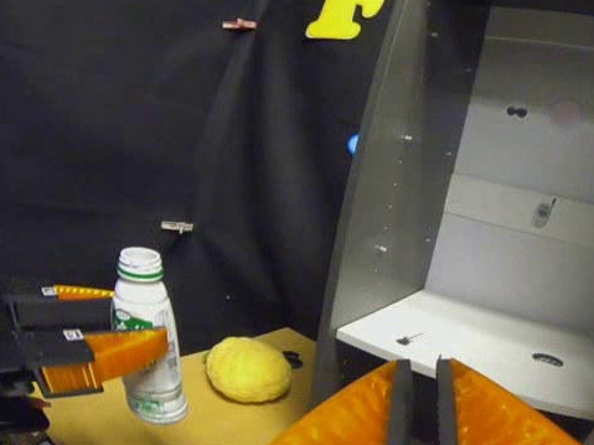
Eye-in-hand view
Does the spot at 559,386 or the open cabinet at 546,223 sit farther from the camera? The open cabinet at 546,223
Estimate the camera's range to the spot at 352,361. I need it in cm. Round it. Approximately 54 centimetres
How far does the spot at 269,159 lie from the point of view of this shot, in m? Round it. Approximately 1.03 metres
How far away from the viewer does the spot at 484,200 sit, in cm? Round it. Approximately 59 centimetres
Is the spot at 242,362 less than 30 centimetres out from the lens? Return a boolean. False
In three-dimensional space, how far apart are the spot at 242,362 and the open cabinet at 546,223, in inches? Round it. Approximately 24 inches
